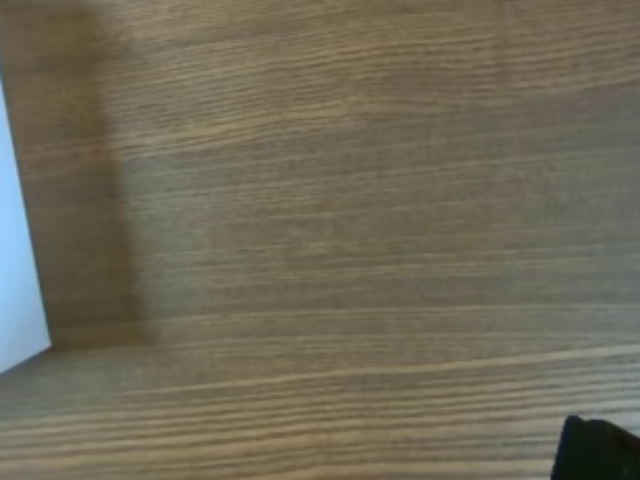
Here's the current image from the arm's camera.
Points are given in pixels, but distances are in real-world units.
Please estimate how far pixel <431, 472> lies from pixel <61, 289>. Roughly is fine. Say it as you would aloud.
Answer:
Twenty-one centimetres.
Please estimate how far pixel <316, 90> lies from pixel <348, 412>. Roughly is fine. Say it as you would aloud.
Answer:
Sixteen centimetres.
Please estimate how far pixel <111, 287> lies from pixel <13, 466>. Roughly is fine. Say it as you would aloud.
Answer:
Eleven centimetres.
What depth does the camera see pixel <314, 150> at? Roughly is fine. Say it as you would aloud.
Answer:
Thirty-three centimetres.
